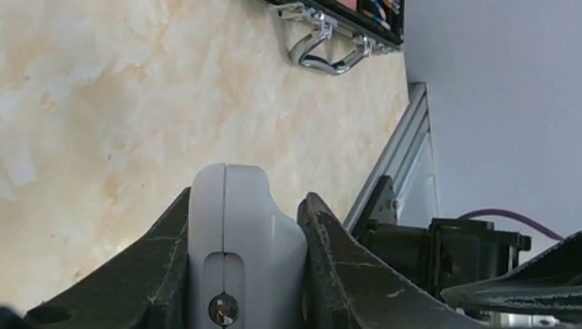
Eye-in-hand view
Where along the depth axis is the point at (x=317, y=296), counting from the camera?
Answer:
9.7 centimeters
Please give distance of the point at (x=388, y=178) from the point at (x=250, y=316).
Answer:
58.9 centimeters
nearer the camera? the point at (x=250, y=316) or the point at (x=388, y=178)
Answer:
the point at (x=250, y=316)
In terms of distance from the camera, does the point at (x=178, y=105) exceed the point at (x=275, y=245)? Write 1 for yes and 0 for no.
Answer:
1
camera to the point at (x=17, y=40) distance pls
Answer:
22.8 centimeters
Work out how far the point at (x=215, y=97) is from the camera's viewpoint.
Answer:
36.2 centimeters
